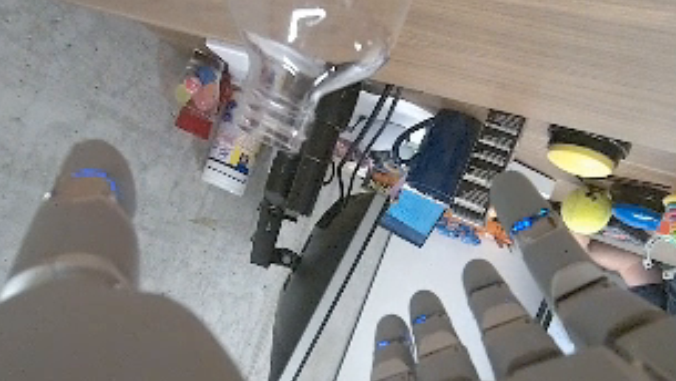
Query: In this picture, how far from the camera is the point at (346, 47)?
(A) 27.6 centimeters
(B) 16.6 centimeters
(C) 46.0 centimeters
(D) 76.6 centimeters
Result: B
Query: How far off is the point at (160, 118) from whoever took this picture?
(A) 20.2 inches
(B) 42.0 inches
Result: B
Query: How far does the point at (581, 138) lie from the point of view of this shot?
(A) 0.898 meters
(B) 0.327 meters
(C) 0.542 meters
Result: C
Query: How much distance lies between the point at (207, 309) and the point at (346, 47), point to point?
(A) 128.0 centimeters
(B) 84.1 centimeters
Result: A
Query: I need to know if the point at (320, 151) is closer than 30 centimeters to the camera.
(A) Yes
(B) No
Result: B
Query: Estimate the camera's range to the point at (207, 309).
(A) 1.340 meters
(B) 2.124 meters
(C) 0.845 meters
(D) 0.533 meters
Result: A
